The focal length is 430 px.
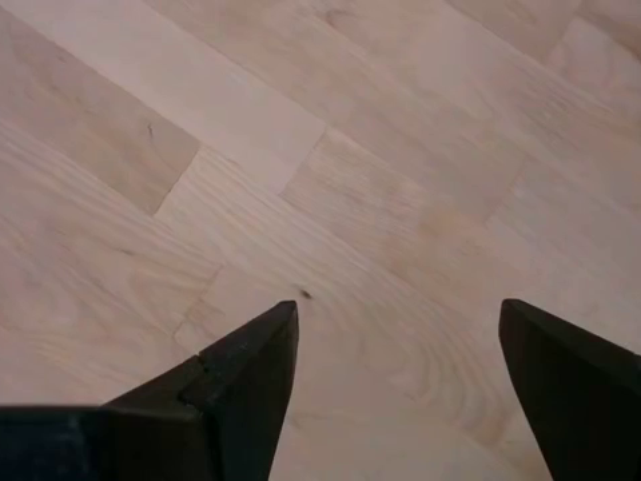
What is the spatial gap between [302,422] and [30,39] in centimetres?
25.7

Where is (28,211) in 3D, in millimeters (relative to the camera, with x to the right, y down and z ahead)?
(-157, -15, 246)

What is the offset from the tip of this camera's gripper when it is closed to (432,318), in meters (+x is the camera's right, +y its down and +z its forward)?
(0.039, 0.022, 0.116)

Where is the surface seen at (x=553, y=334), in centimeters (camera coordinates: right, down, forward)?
(4.5, 1.8, 8.0)

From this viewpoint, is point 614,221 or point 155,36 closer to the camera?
point 614,221

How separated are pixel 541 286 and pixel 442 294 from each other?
53mm

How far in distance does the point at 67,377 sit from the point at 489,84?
0.274 m

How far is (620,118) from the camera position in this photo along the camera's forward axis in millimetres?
223

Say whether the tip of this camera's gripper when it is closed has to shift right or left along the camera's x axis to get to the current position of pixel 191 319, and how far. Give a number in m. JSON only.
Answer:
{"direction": "left", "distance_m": 0.087}

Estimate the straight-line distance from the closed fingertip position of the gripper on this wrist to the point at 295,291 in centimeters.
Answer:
12.8

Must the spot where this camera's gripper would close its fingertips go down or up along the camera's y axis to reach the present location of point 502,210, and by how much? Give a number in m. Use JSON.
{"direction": "up", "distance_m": 0.035}

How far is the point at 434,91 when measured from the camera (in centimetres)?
23.3

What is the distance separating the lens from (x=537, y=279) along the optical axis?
221 millimetres

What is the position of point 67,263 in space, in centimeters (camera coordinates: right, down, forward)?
(-13.4, 1.3, 24.2)

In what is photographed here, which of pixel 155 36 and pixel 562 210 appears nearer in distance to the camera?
pixel 562 210

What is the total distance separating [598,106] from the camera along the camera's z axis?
22.4 centimetres

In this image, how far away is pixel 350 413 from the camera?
22.4 cm

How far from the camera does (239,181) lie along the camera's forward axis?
23.8 centimetres

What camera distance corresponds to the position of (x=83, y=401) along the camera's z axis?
236mm

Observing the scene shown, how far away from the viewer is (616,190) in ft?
0.723

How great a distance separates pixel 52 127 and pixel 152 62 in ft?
0.214

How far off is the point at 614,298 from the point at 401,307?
114 millimetres

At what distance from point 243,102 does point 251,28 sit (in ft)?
0.138

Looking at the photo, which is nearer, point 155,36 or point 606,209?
point 606,209

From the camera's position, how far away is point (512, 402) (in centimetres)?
21.8
